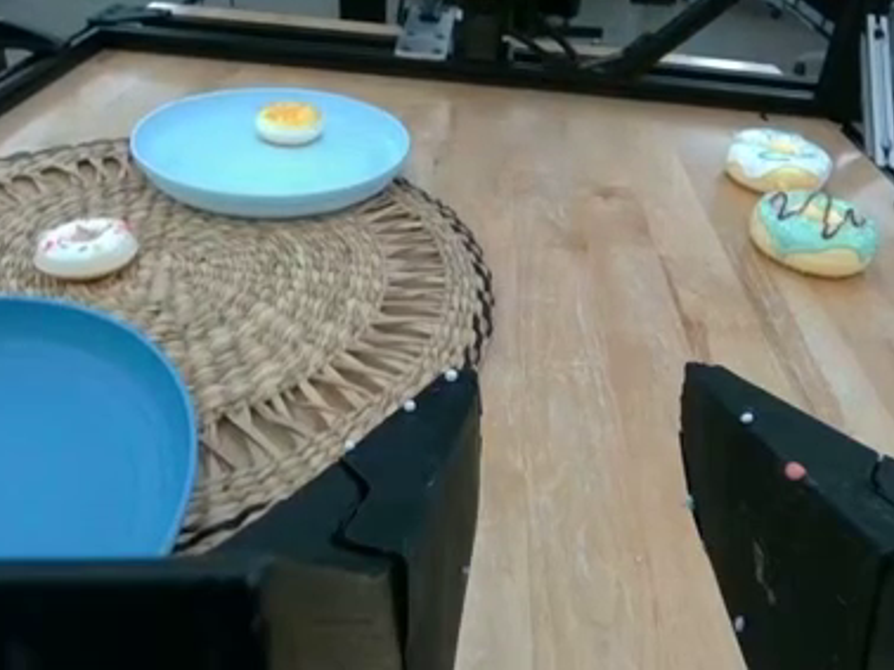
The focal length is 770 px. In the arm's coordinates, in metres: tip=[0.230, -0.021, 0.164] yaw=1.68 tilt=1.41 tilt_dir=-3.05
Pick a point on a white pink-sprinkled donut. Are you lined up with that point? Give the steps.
White pink-sprinkled donut: at (88, 245)
Going straight down, the gripper lands: below the picture
Gap right in the picture ≈ -0.214 m
Gap up in the picture ≈ 0.263 m
Picture right, in the arm's axes = (cos(yaw), sin(yaw)) = (cos(1.68), sin(1.68)) = (-0.109, 0.994)
Picture up, in the arm's axes = (-sin(yaw), cos(yaw)) = (-0.994, -0.109)
Move = gap right × picture right + gap up × picture up = -0.214 × (-0.109, 0.994) + 0.263 × (-0.994, -0.109) = (-0.238, -0.241) m
New position = tip + move = (0.230, -0.021) + (-0.238, -0.241) = (-0.008, -0.262) m
Length of the move = √((-0.238)² + (-0.241)²) = 0.339 m
Lined up (within 0.02 m)? 0.339 ≥ 0.02, so no
